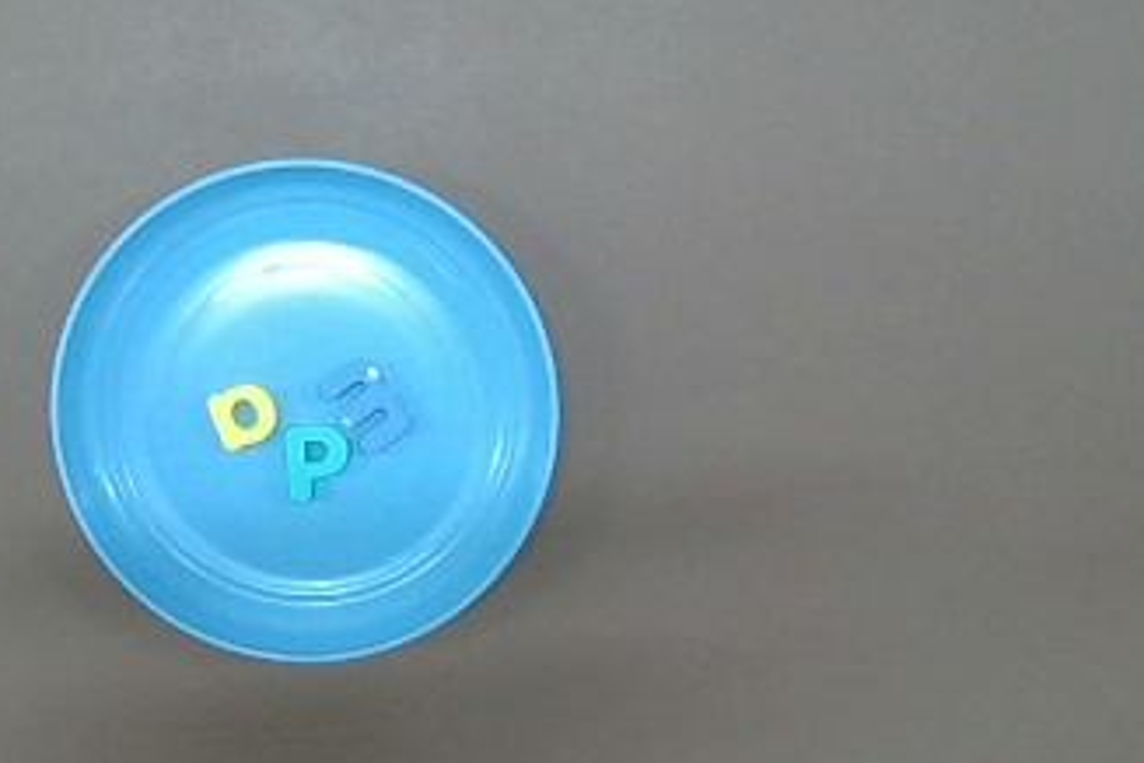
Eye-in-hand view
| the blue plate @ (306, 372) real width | 197mm |
